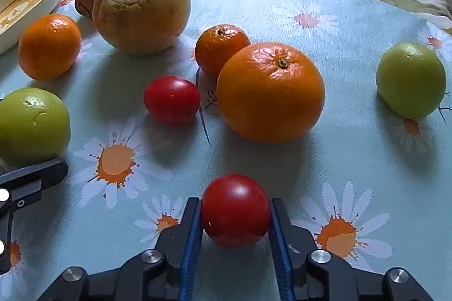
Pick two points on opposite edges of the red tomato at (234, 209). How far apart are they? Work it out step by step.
Actual span ~ 3.2 cm
Edge pixels: (231, 174), (239, 246)
Span in the image = sqrt((239 - 231)**2 + (246 - 174)**2) = 72 px
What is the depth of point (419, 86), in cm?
13.5
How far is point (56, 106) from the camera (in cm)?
12.6
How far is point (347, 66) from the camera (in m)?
0.185
